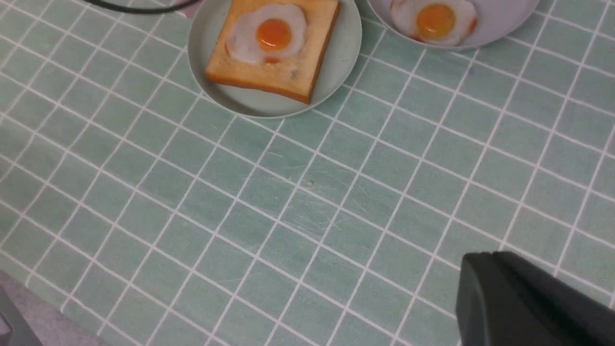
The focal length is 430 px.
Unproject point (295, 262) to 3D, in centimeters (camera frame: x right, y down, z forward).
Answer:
(-2.0, 7.7, 41.1)

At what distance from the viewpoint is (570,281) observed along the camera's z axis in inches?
14.83

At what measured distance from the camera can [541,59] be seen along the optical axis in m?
0.446

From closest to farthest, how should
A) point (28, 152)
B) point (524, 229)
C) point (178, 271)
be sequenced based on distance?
point (524, 229), point (178, 271), point (28, 152)

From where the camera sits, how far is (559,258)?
38.4cm

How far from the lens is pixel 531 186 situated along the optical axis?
0.407 meters

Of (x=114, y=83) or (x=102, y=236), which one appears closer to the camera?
(x=102, y=236)

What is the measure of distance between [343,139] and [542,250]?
210 mm

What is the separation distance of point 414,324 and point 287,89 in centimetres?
25.4

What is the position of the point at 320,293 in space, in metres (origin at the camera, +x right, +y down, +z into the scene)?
(0.003, 0.104, 0.400)

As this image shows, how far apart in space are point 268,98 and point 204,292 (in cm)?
20.9

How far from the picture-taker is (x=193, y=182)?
450mm

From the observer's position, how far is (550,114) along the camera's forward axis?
42.6 centimetres

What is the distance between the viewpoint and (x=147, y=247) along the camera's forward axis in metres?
0.435

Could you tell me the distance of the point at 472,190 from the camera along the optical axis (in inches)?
16.22

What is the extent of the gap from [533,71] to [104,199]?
45.8 cm

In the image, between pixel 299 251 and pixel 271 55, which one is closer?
pixel 299 251

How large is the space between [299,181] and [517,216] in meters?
0.206

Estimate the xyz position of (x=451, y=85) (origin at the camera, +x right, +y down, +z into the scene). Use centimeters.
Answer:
(13.9, -9.8, 44.8)

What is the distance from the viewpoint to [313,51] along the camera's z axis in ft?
1.474

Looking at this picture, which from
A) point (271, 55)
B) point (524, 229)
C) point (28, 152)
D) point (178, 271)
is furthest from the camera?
point (28, 152)

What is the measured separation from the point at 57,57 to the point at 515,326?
0.588 m

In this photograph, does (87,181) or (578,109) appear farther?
(87,181)
